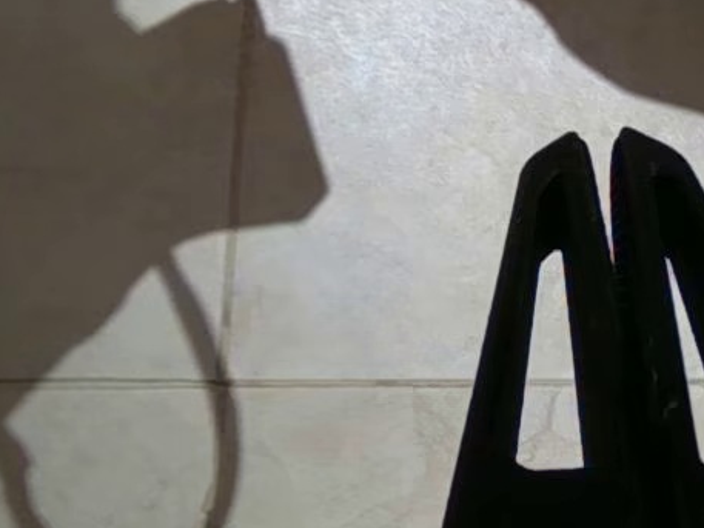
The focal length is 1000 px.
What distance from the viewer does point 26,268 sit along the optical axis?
0.32 meters

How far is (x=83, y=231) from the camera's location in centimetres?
31.6

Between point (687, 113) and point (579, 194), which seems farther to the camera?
point (687, 113)

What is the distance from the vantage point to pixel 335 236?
1.078ft

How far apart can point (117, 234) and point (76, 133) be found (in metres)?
0.03

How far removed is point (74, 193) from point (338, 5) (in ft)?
0.31

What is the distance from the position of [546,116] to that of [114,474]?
0.587 ft

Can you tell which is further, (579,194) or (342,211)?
(342,211)

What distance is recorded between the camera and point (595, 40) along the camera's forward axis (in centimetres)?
32.3

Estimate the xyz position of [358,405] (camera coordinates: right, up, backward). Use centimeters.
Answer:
(0.3, -4.7, -34.7)

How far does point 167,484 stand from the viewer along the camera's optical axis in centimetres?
34.5

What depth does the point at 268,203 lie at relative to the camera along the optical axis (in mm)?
322

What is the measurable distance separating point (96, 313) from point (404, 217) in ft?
0.32

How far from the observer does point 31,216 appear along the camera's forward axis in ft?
1.02

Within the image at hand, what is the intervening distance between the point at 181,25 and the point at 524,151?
113mm

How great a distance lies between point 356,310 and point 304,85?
7.5 centimetres

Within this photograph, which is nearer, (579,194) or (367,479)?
(579,194)

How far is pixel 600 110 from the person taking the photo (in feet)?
1.08

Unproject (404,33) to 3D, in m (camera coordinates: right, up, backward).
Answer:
(0.017, 0.072, -0.313)

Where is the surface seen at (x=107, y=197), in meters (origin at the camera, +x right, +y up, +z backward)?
(-0.071, 0.020, -0.314)

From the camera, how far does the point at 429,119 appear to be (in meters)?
0.32
